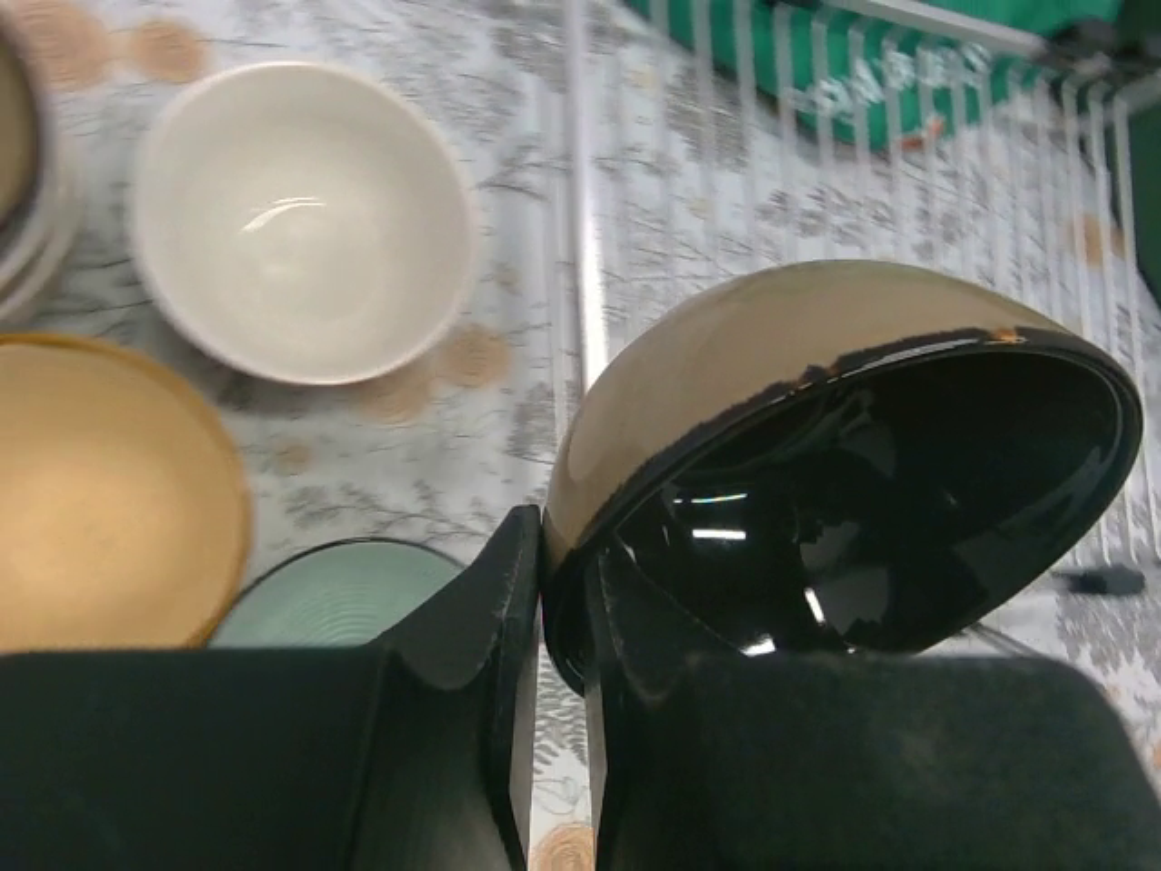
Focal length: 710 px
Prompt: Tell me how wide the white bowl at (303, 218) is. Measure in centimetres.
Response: ~11.4 centimetres

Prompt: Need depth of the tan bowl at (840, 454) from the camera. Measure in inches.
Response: ~7.0 inches

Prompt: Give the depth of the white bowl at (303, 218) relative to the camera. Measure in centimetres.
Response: ~29.3 centimetres

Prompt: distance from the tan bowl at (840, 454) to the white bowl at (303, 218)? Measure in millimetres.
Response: ~232 millimetres

